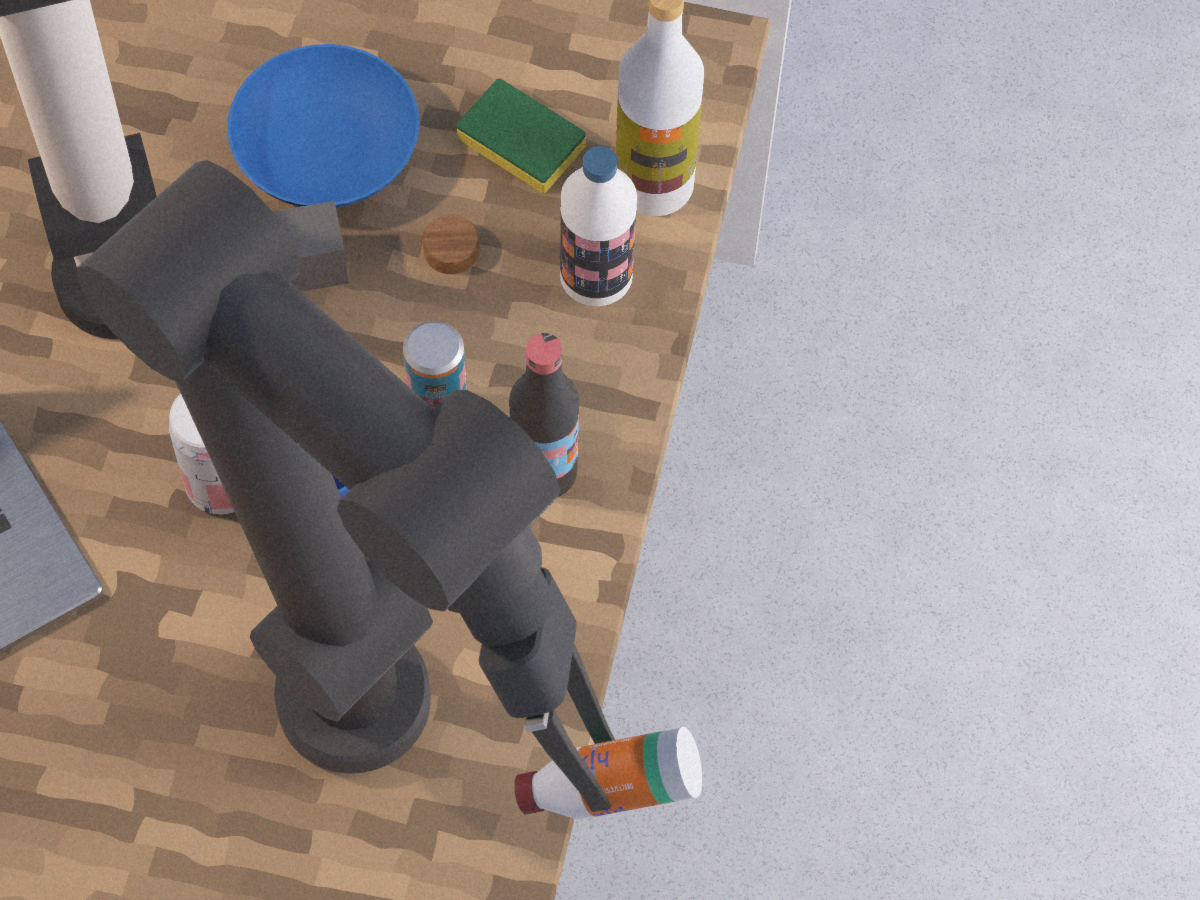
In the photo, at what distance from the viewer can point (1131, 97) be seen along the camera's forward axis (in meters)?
3.379

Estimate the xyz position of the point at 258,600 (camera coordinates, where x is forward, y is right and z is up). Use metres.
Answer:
(2.406, -0.300, -0.132)

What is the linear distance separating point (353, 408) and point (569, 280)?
76.4 cm

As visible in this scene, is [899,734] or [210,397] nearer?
[210,397]

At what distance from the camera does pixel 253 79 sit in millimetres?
2594

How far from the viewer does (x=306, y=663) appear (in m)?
2.153

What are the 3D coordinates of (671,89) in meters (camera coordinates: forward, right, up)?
(2.407, 0.063, 0.317)

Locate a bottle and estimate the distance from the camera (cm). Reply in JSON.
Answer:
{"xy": [660, 112], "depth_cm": 242.6}

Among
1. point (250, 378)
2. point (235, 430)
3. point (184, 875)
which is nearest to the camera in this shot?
point (250, 378)

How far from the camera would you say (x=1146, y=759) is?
9.837 feet

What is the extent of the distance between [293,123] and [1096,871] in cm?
117.3

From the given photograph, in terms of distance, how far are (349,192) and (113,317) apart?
78.0 cm

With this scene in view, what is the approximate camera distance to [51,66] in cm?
204.6

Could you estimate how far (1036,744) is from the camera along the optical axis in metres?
3.004

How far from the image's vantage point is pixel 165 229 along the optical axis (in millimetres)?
1778

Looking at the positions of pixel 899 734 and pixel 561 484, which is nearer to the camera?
pixel 561 484

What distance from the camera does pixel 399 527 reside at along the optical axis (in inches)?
68.97

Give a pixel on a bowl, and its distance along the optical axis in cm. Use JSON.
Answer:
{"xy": [323, 125], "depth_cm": 261.9}

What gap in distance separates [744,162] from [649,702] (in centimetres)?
61.2
